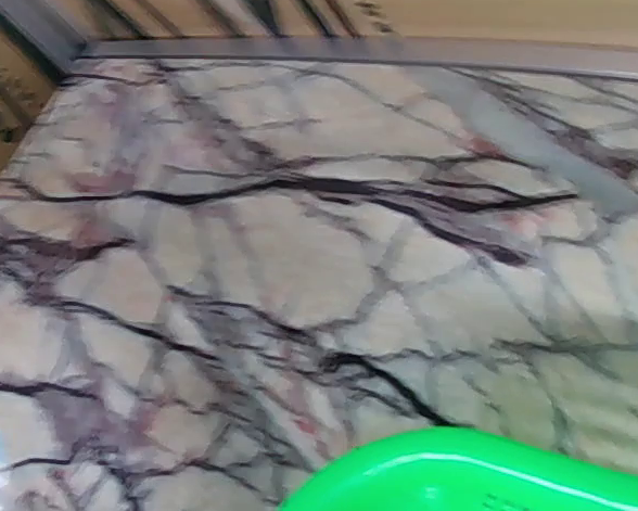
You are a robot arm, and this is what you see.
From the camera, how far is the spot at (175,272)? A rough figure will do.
19 inches
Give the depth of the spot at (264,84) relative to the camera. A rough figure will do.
22 inches
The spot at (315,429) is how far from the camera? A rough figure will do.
15 inches
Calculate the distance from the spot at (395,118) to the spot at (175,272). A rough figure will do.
7 inches
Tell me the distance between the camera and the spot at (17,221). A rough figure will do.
24 inches
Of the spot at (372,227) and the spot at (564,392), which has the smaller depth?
the spot at (564,392)
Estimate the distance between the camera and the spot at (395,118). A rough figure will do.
18 inches
